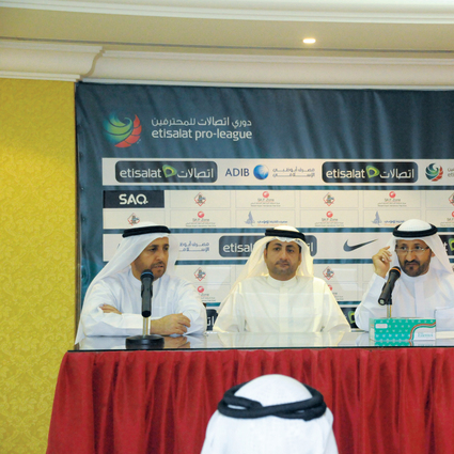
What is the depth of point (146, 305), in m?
4.244
